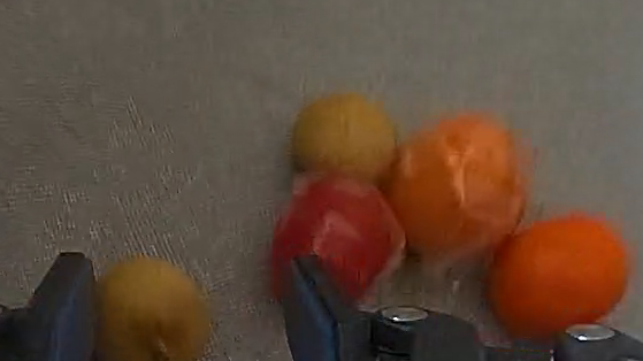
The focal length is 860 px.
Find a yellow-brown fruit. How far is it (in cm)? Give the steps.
Pixel: (343, 133)
Endpoints: (294, 126), (397, 144)
Span in the image = √((397 - 294)² + (144 - 126)²) = 105 px
Real span ≈ 2.7 cm
Depth = focal length × real span / span in the image = 860 × 2.7 / 105 = 22.1 cm
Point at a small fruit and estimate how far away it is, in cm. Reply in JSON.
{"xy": [151, 309], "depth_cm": 17.2}
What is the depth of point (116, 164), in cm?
20.7
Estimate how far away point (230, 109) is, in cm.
23.3
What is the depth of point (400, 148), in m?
0.215
